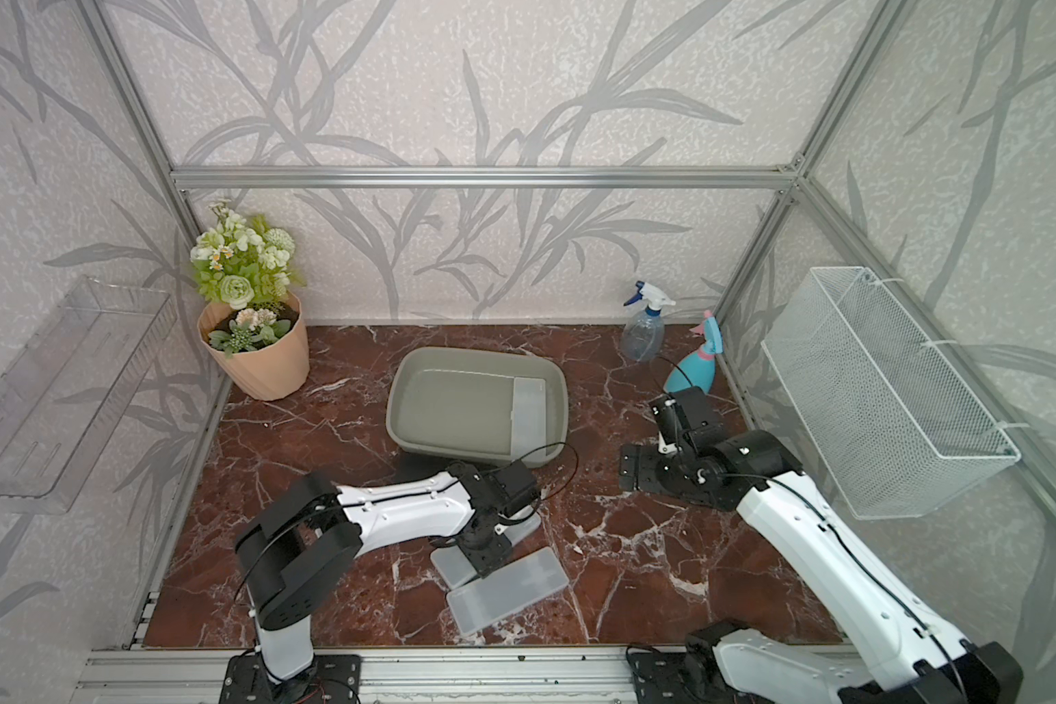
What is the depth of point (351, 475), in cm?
97.9
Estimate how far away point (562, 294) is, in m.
1.219
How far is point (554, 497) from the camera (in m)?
0.947
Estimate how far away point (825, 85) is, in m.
0.859
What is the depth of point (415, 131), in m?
0.920
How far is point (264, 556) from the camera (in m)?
0.478
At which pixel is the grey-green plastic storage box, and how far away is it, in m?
(454, 403), 1.114 m
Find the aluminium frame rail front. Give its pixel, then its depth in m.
(397, 686), 0.758 m
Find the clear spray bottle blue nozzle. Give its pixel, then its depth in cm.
(643, 336), 116.7 cm
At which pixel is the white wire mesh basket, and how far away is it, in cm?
(907, 442), 61.3 cm
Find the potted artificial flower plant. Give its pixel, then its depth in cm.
(257, 330), 95.8 cm
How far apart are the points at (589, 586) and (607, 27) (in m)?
0.907
